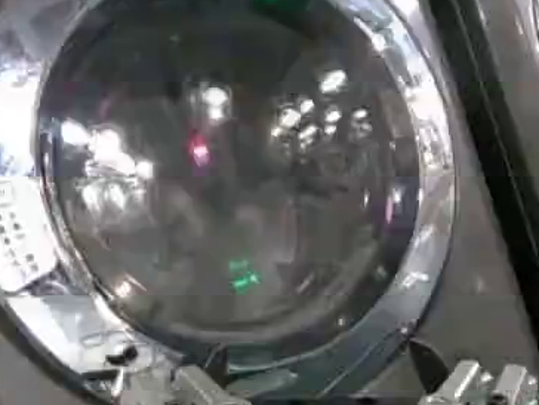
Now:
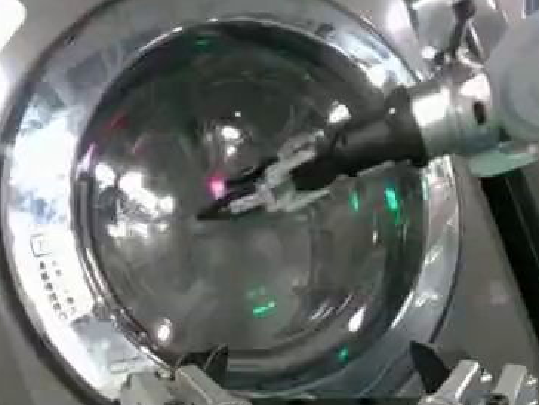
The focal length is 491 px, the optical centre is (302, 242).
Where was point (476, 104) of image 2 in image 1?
moved
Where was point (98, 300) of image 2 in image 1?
[62, 259]
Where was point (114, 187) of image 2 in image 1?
[84, 140]
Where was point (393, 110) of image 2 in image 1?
moved
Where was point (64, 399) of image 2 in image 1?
[21, 367]
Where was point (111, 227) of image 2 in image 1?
[79, 182]
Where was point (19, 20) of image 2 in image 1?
out of view
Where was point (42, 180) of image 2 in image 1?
out of view
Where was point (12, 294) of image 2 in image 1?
out of view
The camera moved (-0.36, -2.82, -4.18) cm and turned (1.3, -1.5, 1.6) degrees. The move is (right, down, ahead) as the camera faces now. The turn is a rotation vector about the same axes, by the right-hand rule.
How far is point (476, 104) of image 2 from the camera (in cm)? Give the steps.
Match in image 1: it moved, so can't triangulate
Depth ≈ 35.5 cm
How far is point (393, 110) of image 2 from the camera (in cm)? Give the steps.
Match in image 1: it moved, so can't triangulate
Depth ≈ 37.7 cm
